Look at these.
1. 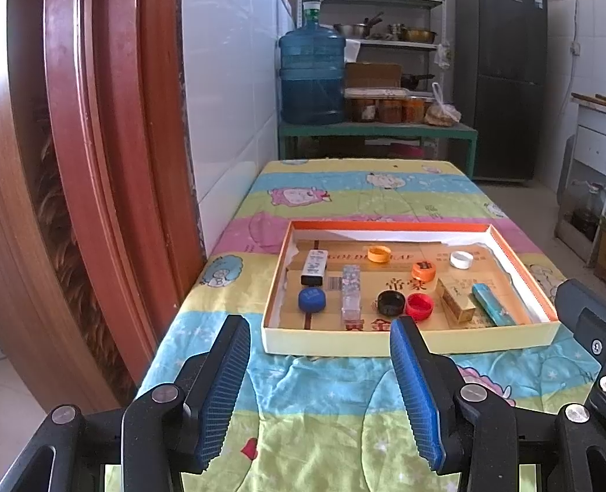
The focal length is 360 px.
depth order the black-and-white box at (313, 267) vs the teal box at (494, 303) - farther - the black-and-white box
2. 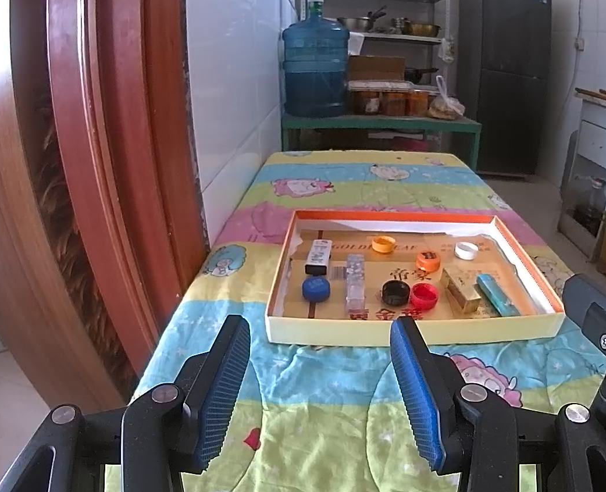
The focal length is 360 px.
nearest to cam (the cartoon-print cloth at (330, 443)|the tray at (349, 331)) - the cartoon-print cloth
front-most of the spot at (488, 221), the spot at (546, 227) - the spot at (488, 221)
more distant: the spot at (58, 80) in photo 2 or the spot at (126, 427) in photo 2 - the spot at (58, 80) in photo 2
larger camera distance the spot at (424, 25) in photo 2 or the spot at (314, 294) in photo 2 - the spot at (424, 25) in photo 2
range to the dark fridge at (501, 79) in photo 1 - 194.5 centimetres
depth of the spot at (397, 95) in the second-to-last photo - 133.2 centimetres
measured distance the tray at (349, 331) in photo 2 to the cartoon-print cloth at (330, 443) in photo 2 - 10.4 centimetres
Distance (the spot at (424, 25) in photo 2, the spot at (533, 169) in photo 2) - 131.8 centimetres
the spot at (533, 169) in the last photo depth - 223.4 centimetres
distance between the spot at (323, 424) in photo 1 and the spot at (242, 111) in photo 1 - 63.5 centimetres
